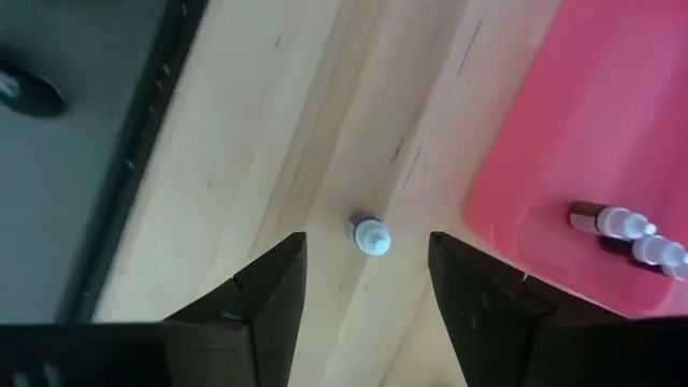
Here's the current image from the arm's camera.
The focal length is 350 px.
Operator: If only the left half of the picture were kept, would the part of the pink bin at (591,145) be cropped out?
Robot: yes
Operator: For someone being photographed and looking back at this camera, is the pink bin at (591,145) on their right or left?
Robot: left
